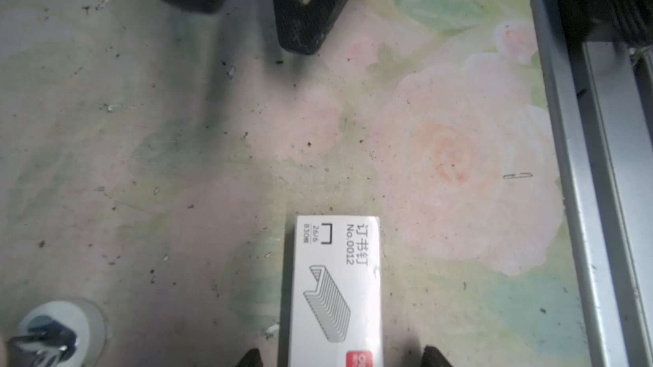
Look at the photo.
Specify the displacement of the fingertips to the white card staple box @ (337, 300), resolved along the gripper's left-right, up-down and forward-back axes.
0.0cm to the left / 2.1cm up / 0.5cm forward.
